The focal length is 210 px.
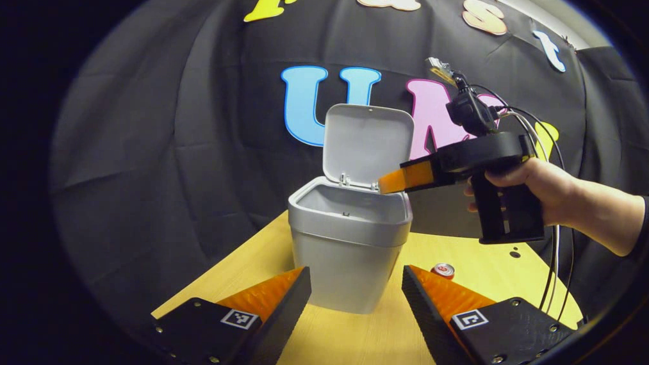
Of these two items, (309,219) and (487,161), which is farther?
(309,219)

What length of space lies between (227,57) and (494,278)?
133.4cm

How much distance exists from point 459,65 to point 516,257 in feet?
2.810

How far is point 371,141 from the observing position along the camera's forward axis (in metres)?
0.423

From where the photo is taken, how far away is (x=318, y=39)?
54.0 cm

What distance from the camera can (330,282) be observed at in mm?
349

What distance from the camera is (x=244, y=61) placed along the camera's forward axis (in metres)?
0.630

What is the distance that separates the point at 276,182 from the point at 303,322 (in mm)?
572

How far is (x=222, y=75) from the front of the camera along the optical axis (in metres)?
0.632

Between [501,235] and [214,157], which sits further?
[214,157]

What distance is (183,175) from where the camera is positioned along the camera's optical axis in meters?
0.671

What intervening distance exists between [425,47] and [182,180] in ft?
3.353

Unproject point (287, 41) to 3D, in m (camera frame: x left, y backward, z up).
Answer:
(0.161, -0.567, 0.570)

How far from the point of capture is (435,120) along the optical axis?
1.783 feet

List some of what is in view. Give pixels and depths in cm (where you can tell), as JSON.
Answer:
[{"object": "desktop", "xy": [361, 355]}, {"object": "bin", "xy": [349, 236], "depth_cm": 29.5}, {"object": "can", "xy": [443, 270], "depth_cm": 39.6}]

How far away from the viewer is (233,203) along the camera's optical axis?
885mm

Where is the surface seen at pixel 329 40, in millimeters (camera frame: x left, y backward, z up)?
(7, -534, 539)

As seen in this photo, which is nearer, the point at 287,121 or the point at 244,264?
the point at 244,264
